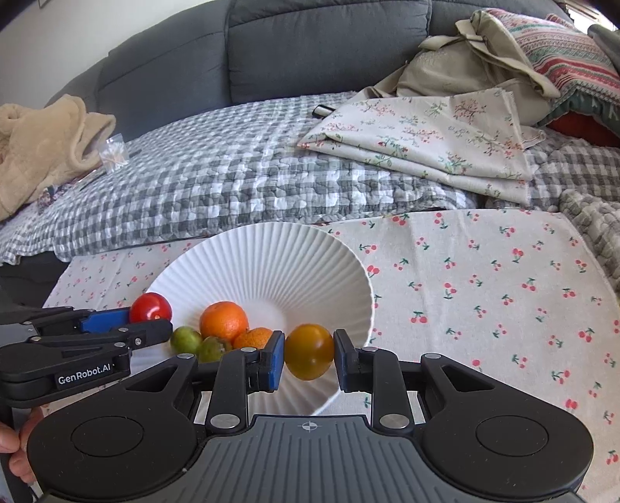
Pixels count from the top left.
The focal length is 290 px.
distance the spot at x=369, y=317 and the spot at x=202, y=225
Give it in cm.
about 25.9 centimetres
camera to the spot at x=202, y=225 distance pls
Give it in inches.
about 14.0 inches
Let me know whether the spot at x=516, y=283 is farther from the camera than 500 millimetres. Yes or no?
no
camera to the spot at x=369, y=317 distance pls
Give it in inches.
about 7.6 inches
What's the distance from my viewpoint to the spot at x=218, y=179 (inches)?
about 14.4 inches
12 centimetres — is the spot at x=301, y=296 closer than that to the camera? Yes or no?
no
